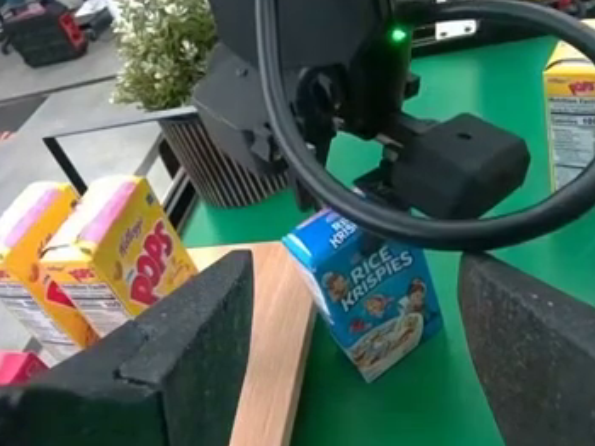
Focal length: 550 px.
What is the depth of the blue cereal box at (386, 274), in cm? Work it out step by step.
True size ~ 7.5 cm
Edges: (320, 309), (423, 256)
Size in pixels = sqrt((423 - 320)**2 + (309 - 256)**2) = 116 px
Depth = focal length * true size / size in pixels = 550 * 7.5 / 116 = 35.6 cm
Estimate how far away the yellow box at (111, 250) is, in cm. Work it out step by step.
True size ~ 7.8 cm
Edges: (61, 285), (164, 215)
Size in pixels = sqrt((164 - 61)**2 + (285 - 215)**2) = 125 px
Depth = focal length * true size / size in pixels = 550 * 7.8 / 125 = 34.3 cm
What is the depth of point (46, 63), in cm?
398.6
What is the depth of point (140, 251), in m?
0.352
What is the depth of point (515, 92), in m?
0.594
